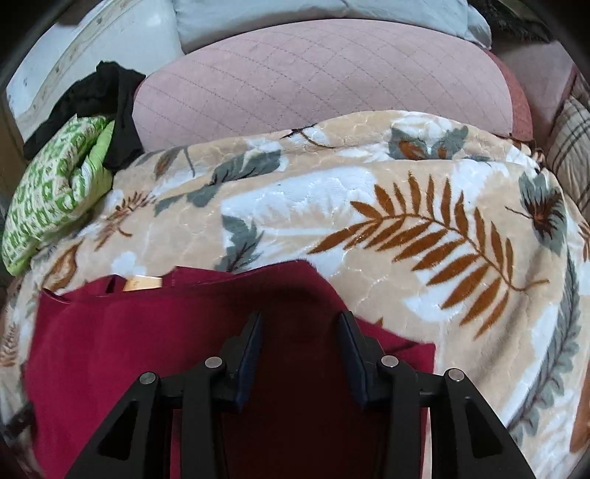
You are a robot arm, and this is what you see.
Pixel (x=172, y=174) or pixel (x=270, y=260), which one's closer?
In this photo, of pixel (x=270, y=260) and pixel (x=172, y=174), the one closer to the camera is pixel (x=270, y=260).
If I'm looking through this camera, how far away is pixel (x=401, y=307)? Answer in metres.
The image puts pixel (x=401, y=307) at a depth of 0.13 m.
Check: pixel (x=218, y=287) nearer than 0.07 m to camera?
No.
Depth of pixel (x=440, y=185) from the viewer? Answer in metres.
The estimated depth of pixel (x=440, y=185) from the camera is 0.17 m.
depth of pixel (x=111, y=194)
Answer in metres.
In this image, the depth of pixel (x=111, y=194) is roughly 0.30 m.
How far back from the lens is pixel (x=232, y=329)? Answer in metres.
From the lens, pixel (x=232, y=329) is about 0.13 m away.
